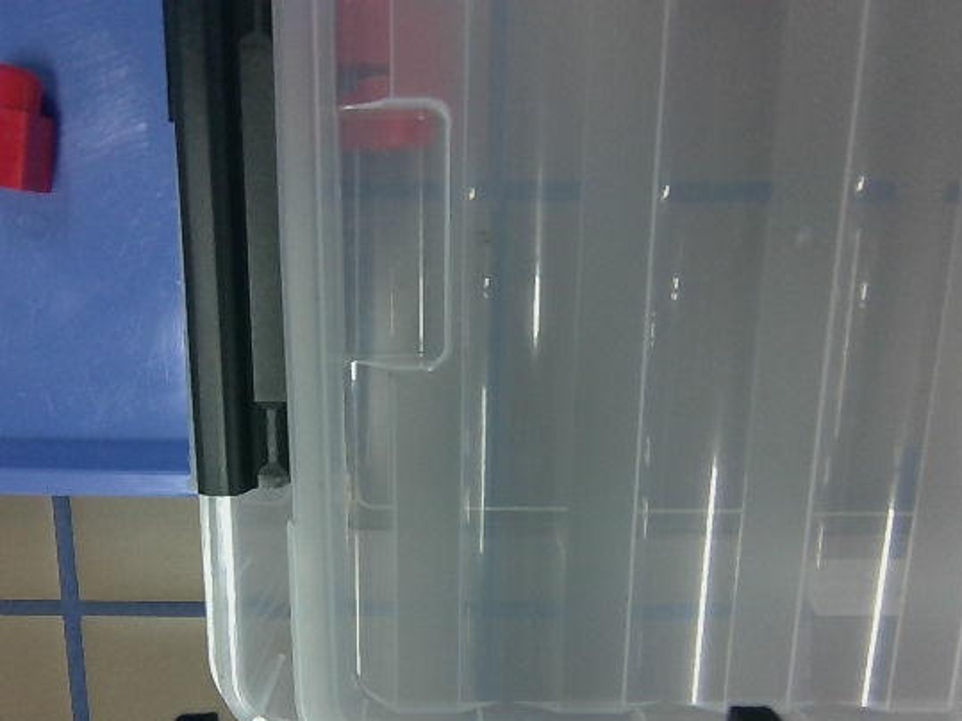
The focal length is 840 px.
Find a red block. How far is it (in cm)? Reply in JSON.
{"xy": [9, 134], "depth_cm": 41.0}
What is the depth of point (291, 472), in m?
0.293
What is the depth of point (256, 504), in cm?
30.2
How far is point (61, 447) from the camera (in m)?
0.470
